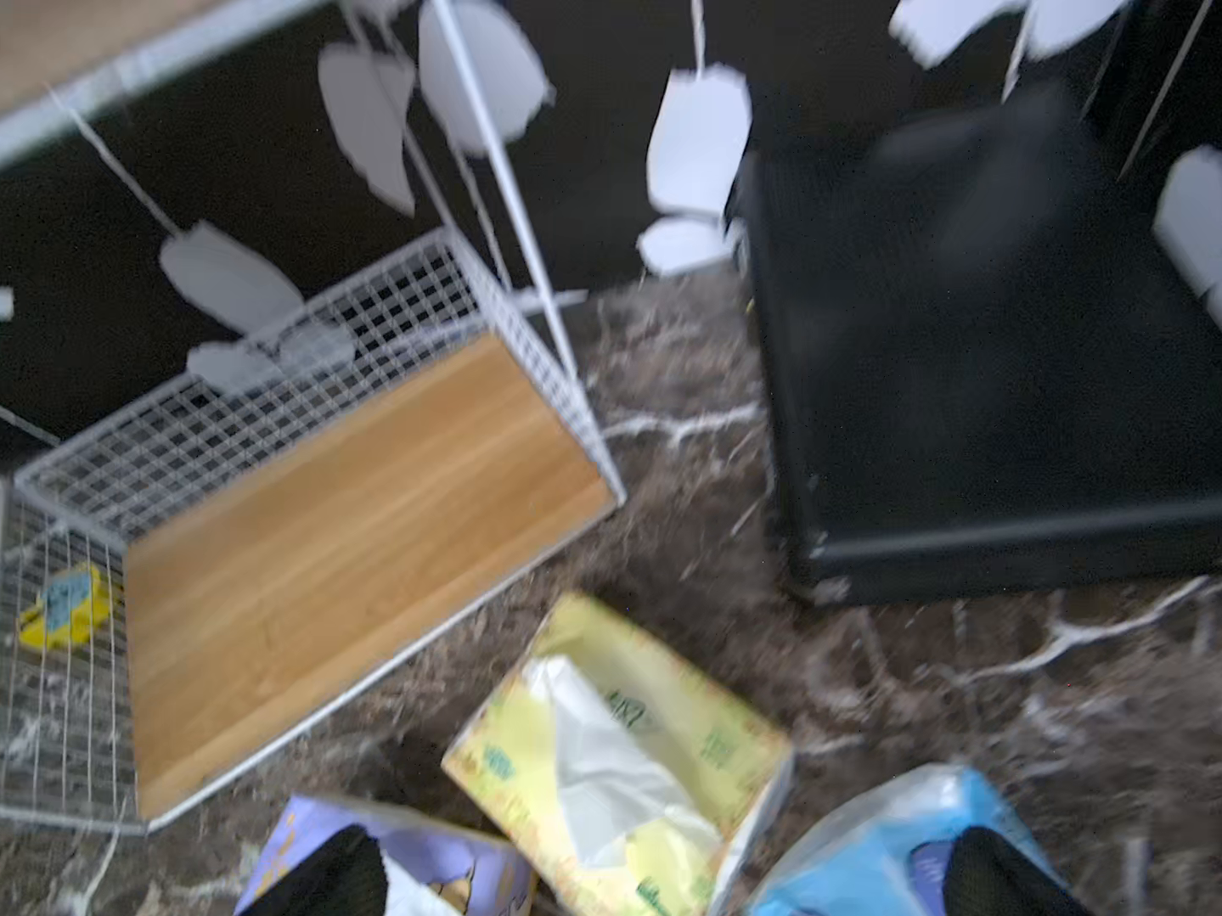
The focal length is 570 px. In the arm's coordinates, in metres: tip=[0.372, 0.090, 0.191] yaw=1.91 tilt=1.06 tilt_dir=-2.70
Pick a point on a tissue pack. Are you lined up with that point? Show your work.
Tissue pack: pixel (616, 761)
Going straight down, the gripper lands at: (728, 894)
Gap right in the picture ≈ -0.038 m
Gap up in the picture ≈ 0.040 m
Picture right, in the arm's axes = (cos(yaw), sin(yaw)) = (cos(1.91), sin(1.91)) = (-0.333, 0.943)
Picture up, in the arm's axes = (-sin(yaw), cos(yaw)) = (-0.943, -0.333)
Move = gap right × picture right + gap up × picture up = -0.038 × (-0.333, 0.943) + 0.040 × (-0.943, -0.333) = (-0.025, -0.049) m
Target = tip + move = (0.372, 0.090) + (-0.025, -0.049) = (0.347, 0.041) m
Length of the move = √((-0.025)² + (-0.049)²) = 0.055 m
Lined up (within 0.02 m)? 0.055 ≥ 0.02, so no
